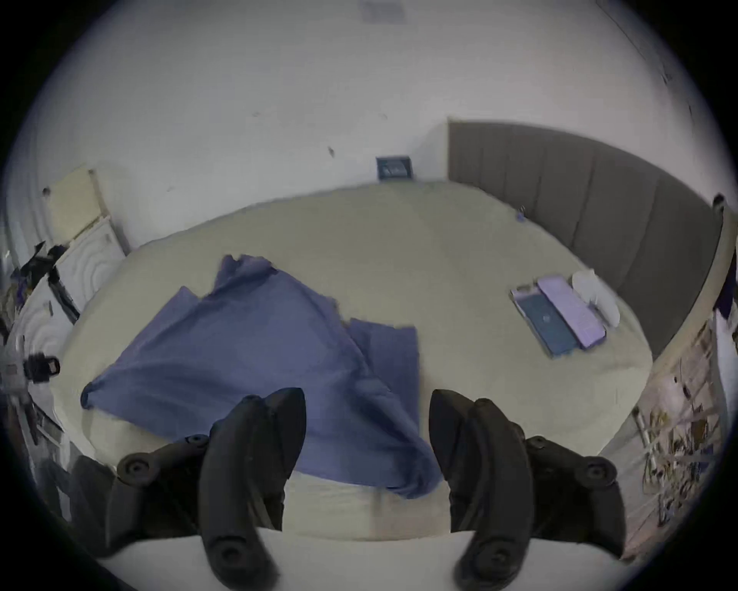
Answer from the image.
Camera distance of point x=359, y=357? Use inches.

10.3 in or so.

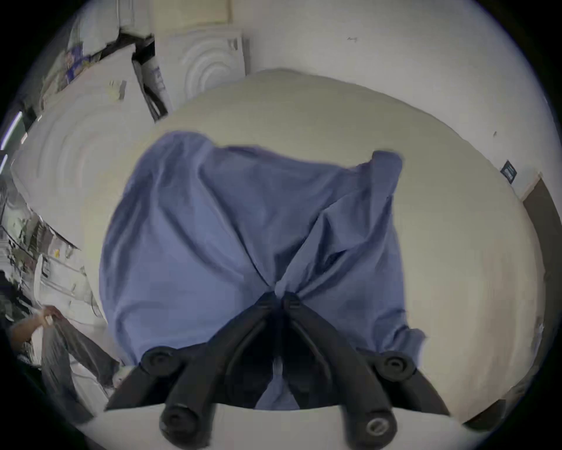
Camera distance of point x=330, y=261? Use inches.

5.5 in or so.

